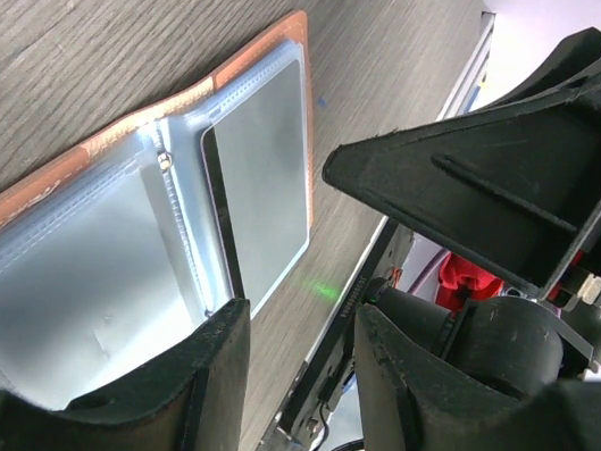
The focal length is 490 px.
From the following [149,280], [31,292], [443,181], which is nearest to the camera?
[31,292]

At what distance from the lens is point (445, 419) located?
4.9 centimetres

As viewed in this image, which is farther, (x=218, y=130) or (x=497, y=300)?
(x=497, y=300)

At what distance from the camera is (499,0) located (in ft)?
1.413

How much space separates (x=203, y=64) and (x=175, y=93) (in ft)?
0.045

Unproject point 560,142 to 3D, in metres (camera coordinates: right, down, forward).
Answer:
(0.082, -0.026, 0.153)

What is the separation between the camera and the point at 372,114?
274mm

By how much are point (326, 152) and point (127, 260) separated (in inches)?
5.17

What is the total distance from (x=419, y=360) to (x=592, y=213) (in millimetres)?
87

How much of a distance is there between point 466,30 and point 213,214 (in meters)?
0.322

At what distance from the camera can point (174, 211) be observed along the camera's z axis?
0.135 metres

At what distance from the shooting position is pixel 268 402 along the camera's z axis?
28.2 centimetres

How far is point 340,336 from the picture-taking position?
0.331 meters

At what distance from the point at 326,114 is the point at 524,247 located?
10.5 cm

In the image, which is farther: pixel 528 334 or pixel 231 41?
pixel 528 334

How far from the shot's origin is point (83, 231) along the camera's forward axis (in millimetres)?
115

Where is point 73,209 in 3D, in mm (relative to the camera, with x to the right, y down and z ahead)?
(-51, -4, 111)

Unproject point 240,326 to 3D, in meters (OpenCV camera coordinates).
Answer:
(-0.015, 0.026, 0.125)

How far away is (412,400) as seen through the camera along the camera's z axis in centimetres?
7.0

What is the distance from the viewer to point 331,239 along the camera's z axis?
0.282 meters

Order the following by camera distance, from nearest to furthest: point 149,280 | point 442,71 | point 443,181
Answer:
point 149,280, point 443,181, point 442,71

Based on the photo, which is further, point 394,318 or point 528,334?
point 394,318

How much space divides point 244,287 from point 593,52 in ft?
0.533
